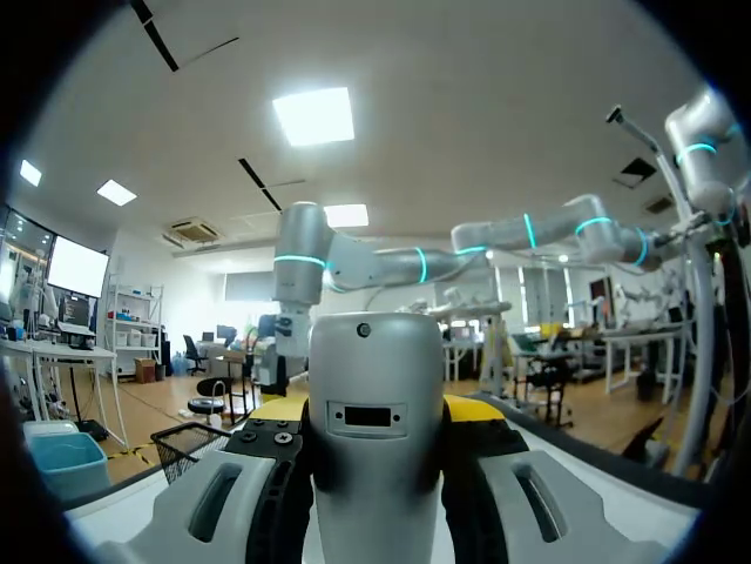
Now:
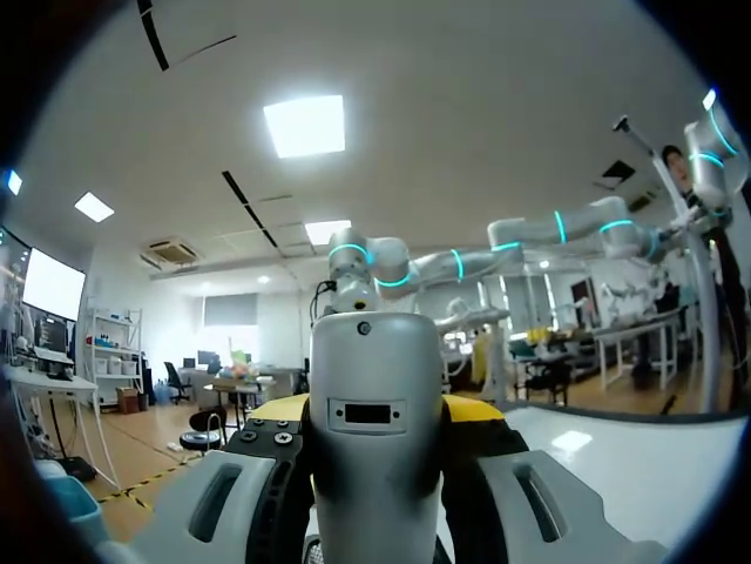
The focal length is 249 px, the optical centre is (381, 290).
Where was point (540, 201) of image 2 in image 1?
[557, 194]
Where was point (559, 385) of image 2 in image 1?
[557, 384]
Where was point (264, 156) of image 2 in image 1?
[277, 145]
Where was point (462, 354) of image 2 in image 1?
[474, 342]
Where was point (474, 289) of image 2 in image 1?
[488, 278]
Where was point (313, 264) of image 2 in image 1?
hidden
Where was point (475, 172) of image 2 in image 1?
[488, 161]
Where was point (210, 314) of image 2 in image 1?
[231, 289]
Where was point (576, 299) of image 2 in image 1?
[594, 297]
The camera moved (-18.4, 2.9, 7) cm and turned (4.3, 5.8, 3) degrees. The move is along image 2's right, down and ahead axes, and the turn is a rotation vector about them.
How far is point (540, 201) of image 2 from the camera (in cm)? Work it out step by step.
In image 1: (557, 194)
Lens distortion: too large to triangulate
Depth ≈ 278.9 cm
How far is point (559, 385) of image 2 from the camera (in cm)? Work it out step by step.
In image 1: (557, 384)
Lens distortion: too large to triangulate
Depth ≈ 187.1 cm
